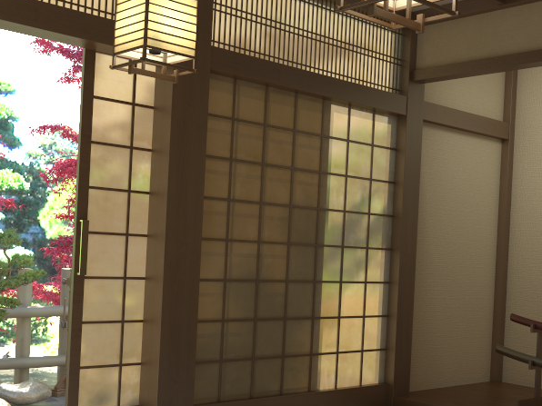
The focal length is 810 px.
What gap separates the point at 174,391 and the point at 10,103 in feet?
22.7

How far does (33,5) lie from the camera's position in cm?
414

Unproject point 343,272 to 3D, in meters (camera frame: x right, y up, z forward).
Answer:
(0.51, -0.50, 5.66)

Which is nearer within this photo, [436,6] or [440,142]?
[436,6]

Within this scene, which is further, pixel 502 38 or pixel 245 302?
pixel 502 38

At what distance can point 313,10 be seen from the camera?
216 inches

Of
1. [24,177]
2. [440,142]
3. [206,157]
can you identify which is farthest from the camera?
[24,177]

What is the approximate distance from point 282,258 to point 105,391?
4.68ft

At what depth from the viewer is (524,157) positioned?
6.81 metres

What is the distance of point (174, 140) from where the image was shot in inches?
183

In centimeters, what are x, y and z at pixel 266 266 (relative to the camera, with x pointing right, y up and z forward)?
(-2, -41, 521)

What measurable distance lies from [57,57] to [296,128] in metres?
6.36

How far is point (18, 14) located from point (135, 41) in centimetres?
145

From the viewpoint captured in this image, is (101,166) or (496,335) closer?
(101,166)

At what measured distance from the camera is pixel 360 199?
5784mm

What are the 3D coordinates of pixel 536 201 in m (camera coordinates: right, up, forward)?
(2.23, 0.02, 6.69)

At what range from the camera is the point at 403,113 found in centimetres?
596

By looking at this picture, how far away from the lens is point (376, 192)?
5.89 meters

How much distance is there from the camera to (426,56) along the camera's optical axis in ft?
19.6

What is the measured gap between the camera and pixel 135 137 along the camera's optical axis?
4.72 metres

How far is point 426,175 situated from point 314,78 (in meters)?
1.40

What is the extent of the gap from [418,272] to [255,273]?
1621 millimetres

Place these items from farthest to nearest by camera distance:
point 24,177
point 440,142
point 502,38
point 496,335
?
1. point 24,177
2. point 496,335
3. point 440,142
4. point 502,38
